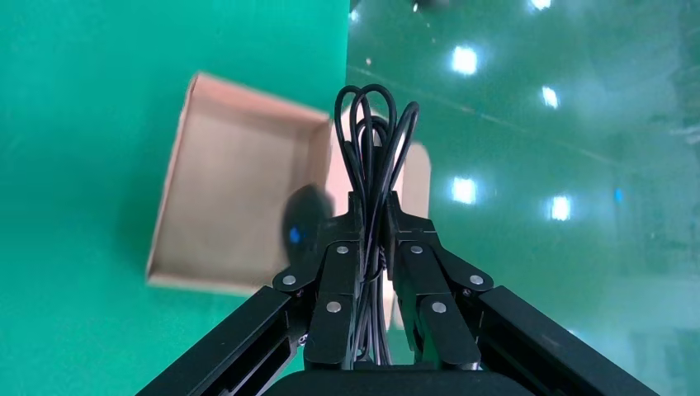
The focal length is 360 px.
- distance camera to the spot at (x=139, y=25): 15.9 inches.
- the mouse at (x=300, y=219) distance from viewpoint: 17.5 inches.
- the spot at (x=120, y=45) camera range: 15.4 inches.
- depth diff the spot at (x=241, y=42) - the spot at (x=138, y=209): 3.1 inches.
- sensor-to-spot at (x=65, y=288) distance: 13.4 inches.
- the spot at (x=272, y=204) ↔ the mouse at (x=300, y=219) distance: 1.5 inches.
- the spot at (x=42, y=40) depth from viewpoint: 14.2 inches.
